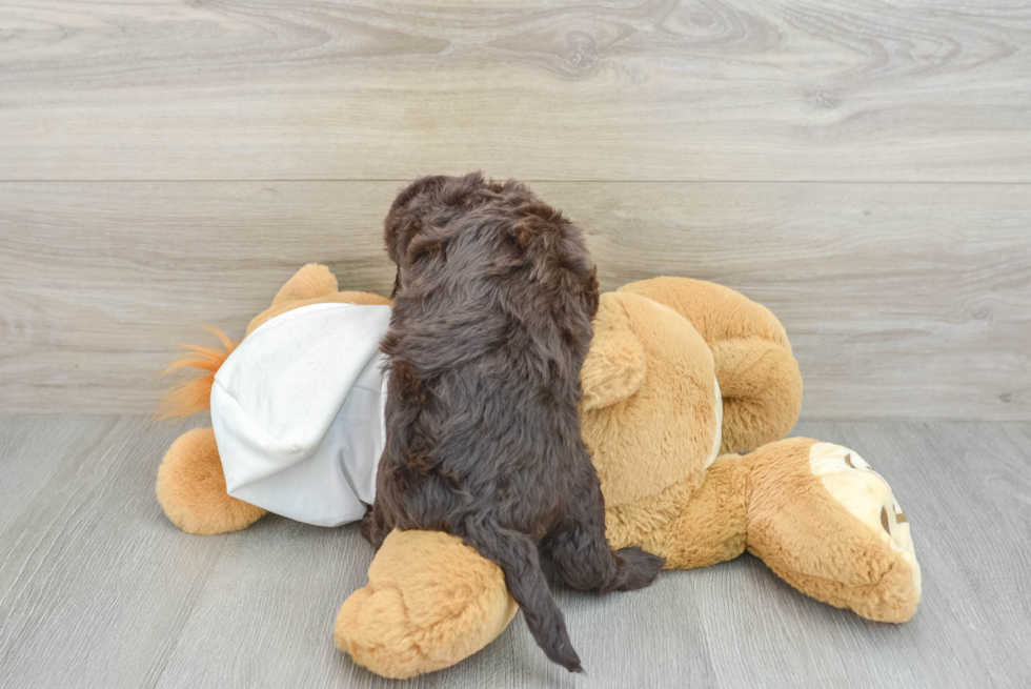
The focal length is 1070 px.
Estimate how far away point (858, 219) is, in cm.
96.4
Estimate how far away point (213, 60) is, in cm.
91.1
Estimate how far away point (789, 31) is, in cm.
89.8
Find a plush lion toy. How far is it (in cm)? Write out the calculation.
Position in the image: (646, 469)
Opposite edges: (162, 501), (867, 464)
Apparent size = √((867 − 162)² + (501 − 464)²) = 706 px
Actual size ≈ 53.0 cm
Depth = focal length × actual size / apparent size = 1070 × 53.0 / 706 = 80.3 cm
